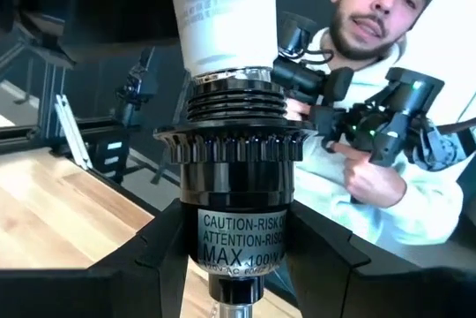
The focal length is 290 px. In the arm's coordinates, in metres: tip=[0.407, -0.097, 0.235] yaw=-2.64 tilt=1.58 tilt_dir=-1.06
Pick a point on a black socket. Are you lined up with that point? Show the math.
Black socket: pixel (235, 177)
Going straight down, the gripper lands: below the picture
Gap right in the picture ≈ -0.010 m
Gap up in the picture ≈ -0.022 m (as if seen from straight overhead; perspective puts the point's pixel above the landing spot)
Picture right, in the arm's axes = (cos(yaw), sin(yaw)) = (cos(-2.64), sin(-2.64)) = (-0.877, -0.481)
Picture up, in the arm's axes = (-sin(yaw), cos(yaw)) = (0.481, -0.877)
Move = gap right × picture right + gap up × picture up = -0.010 × (-0.877, -0.481) + (-0.022) × (0.481, -0.877) = (-0.002, 0.024) m
New position = tip + move = (0.407, -0.097) + (-0.002, 0.024) = (0.405, -0.073) m
Distance to move = √((-0.002)² + 0.024²) = 0.024 m
Lined up (within 0.02 m)? 0.024 ≥ 0.02, so no
